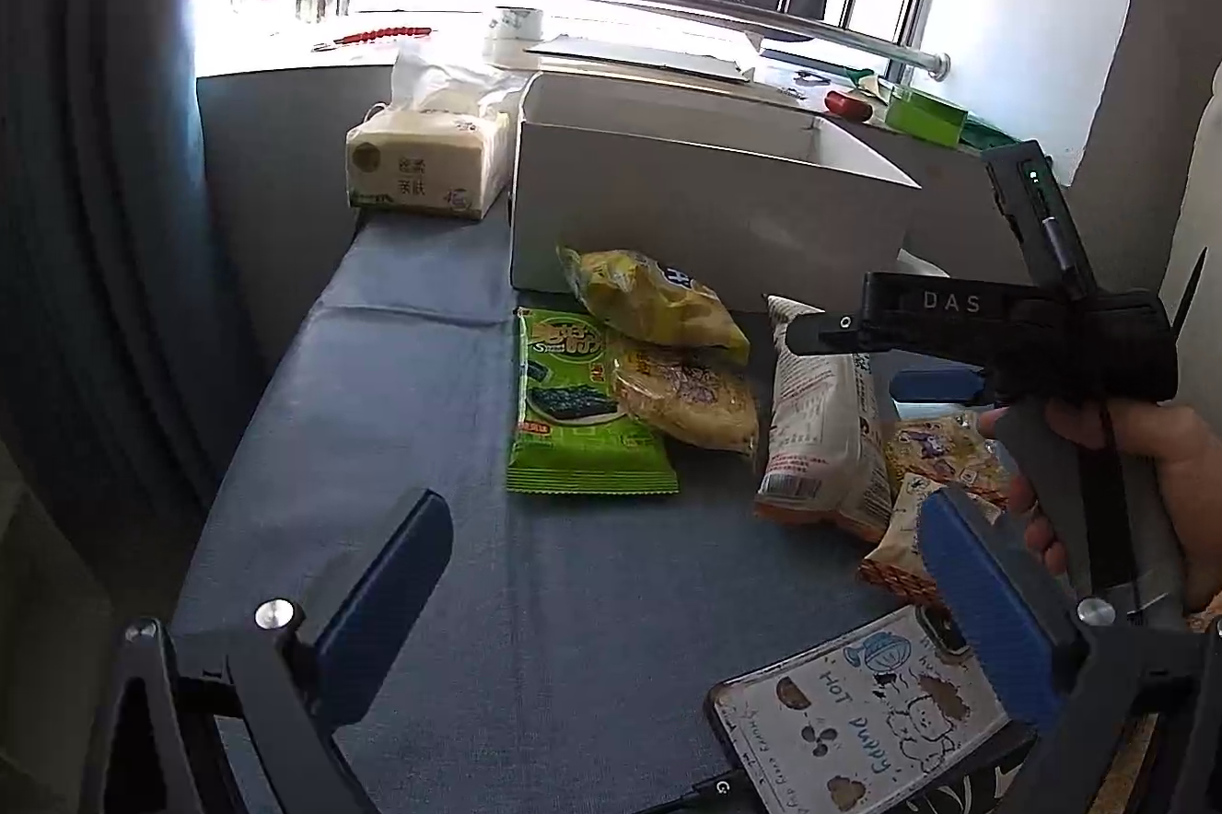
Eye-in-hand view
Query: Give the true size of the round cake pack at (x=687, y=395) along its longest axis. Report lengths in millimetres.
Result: 77
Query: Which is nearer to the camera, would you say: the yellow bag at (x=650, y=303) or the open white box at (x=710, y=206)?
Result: yellow bag
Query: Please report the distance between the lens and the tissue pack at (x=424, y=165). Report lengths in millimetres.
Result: 419
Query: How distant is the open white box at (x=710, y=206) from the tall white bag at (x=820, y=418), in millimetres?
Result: 166
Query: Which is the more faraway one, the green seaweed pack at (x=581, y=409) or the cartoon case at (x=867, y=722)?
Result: green seaweed pack
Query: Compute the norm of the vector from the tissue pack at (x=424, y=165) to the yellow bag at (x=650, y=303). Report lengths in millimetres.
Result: 266
